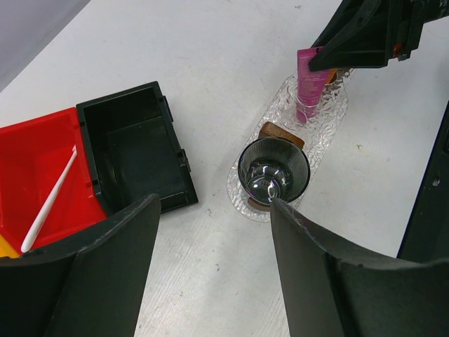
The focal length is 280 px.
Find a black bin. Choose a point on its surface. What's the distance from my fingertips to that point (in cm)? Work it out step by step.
Where the fingertips would meet: at (213, 203), depth: about 14.9 cm
Black bin: at (136, 157), depth: about 44.1 cm
Ahead = object depth - fingertip depth = 44.1 - 14.9 = 29.2 cm
Right of the fingertips: about -13.4 cm
Down from the fingertips: about -4.0 cm
Straight-line distance = sqrt(ahead^2 + right^2 + down^2) = sqrt(29.2^2 + (-13.4)^2 + (-4.0)^2) = 32.4 cm
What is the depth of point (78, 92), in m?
0.48
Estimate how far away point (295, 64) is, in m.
0.50
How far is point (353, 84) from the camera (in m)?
0.49
